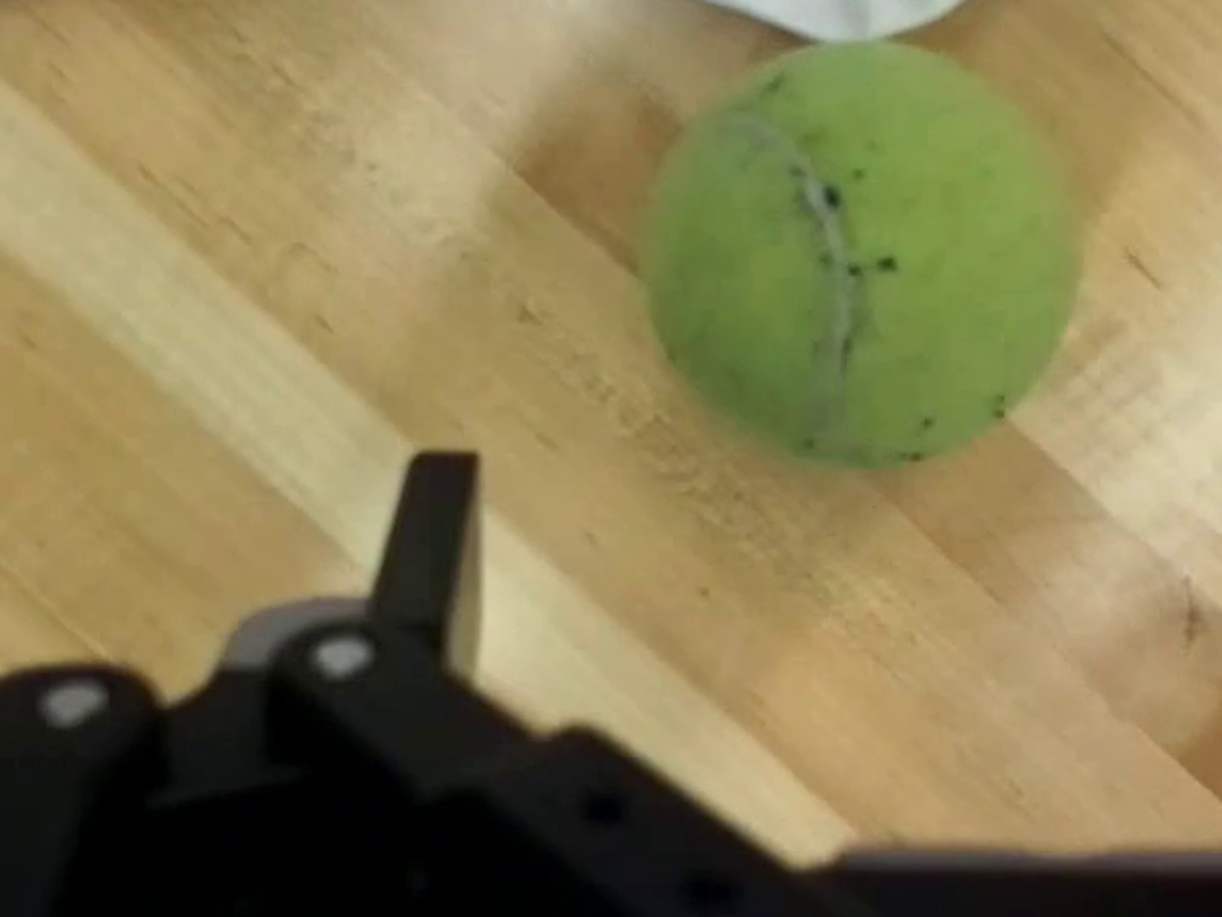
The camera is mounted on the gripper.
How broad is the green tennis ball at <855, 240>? ~5.9 centimetres
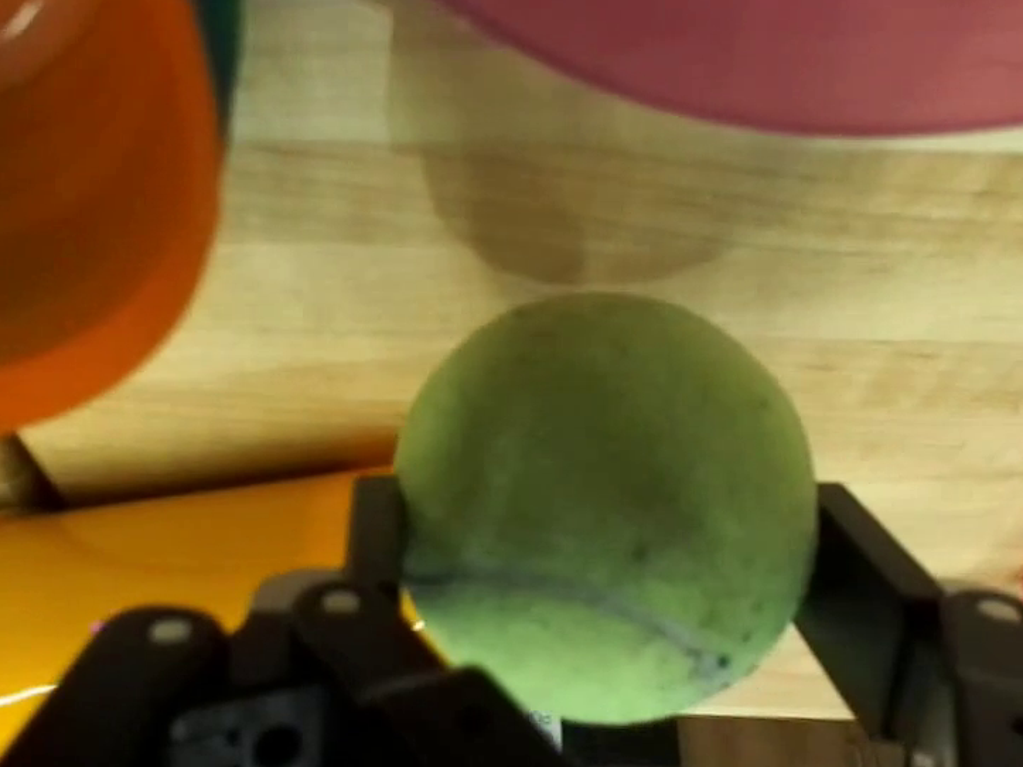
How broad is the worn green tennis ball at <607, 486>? ~5.9 centimetres
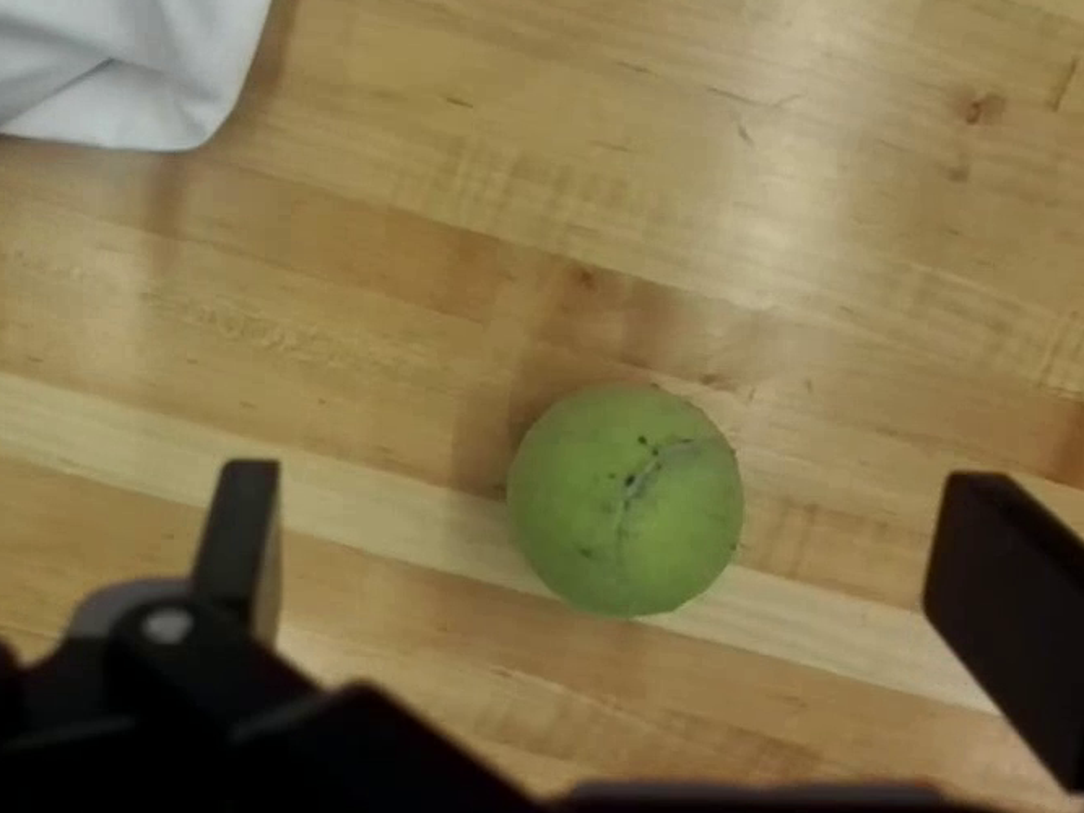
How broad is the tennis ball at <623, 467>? ~6.2 centimetres
